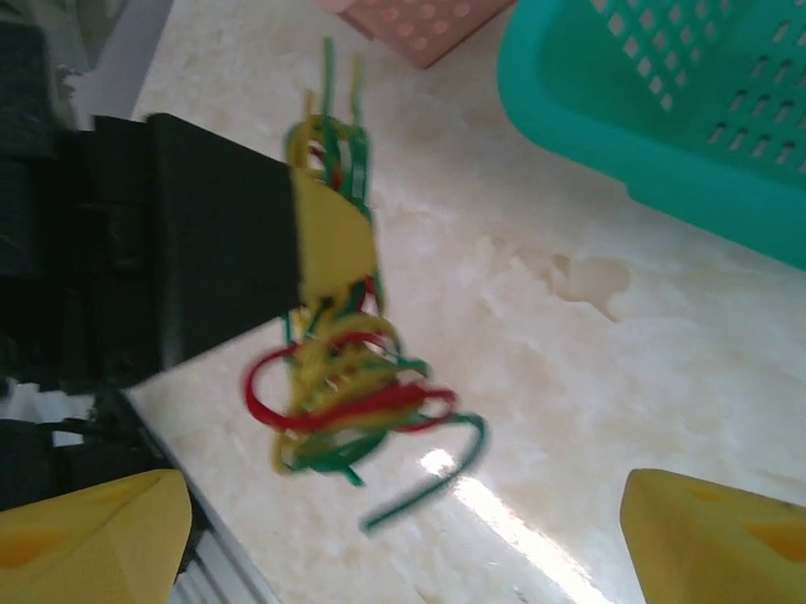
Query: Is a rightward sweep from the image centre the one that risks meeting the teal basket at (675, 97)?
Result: yes
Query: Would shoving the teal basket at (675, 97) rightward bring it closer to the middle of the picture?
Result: no
